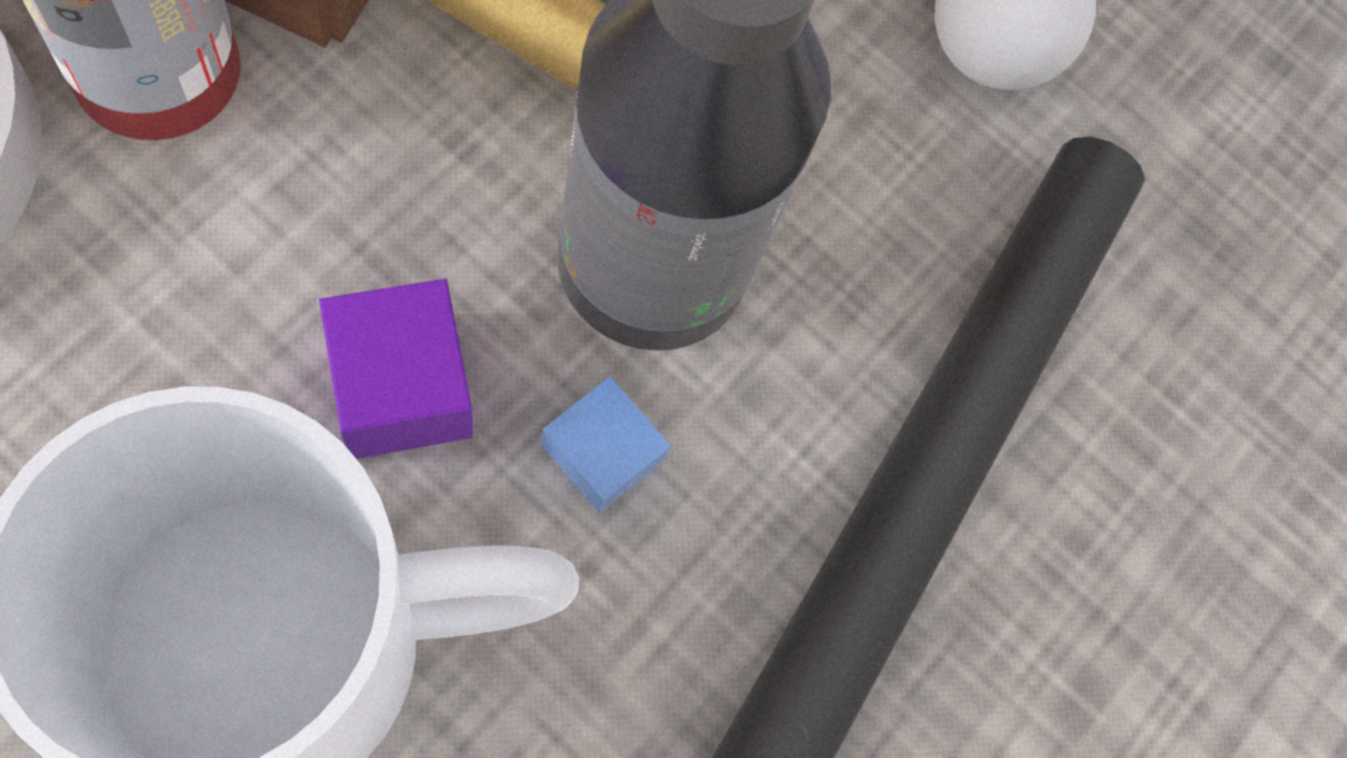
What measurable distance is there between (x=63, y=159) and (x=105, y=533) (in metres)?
0.117

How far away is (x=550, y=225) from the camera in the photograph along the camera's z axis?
0.387 metres

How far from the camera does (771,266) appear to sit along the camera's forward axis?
0.392m

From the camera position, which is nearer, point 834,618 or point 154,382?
point 834,618

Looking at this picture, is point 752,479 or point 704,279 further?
point 752,479

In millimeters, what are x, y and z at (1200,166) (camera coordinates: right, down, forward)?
(154, -62, 419)

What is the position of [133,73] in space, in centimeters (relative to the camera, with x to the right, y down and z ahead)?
(-13.1, -7.4, 34.8)

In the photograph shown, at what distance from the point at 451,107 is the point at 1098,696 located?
9.13 inches

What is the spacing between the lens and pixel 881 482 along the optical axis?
356 mm

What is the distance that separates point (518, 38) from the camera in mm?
385

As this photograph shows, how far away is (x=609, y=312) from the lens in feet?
1.190

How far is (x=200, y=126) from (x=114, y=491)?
12.3 centimetres

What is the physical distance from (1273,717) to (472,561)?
0.220 m

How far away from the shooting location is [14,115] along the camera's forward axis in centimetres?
35.4

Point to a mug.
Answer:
[225,587]

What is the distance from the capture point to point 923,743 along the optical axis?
356 mm

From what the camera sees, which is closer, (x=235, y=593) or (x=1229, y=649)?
(x=235, y=593)

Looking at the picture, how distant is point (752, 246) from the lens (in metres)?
0.329
